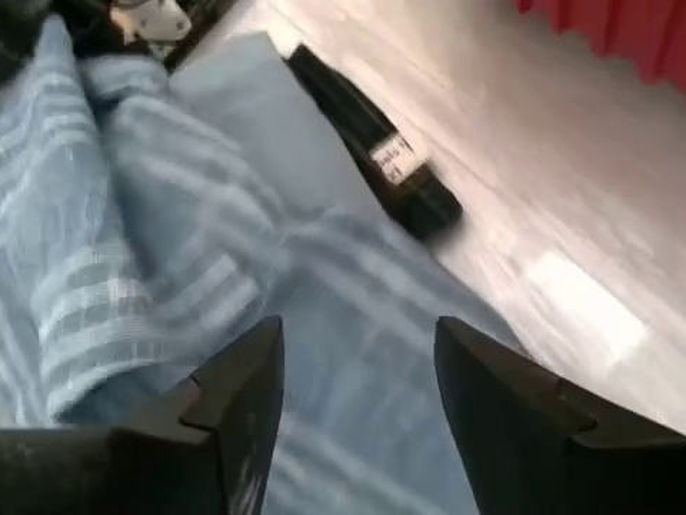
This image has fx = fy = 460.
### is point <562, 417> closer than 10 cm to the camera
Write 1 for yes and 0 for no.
1

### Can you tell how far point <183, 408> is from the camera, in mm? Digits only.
63

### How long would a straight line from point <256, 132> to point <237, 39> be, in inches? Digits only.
4.2

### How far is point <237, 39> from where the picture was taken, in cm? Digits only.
34.8

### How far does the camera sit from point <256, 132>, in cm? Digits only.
29.1

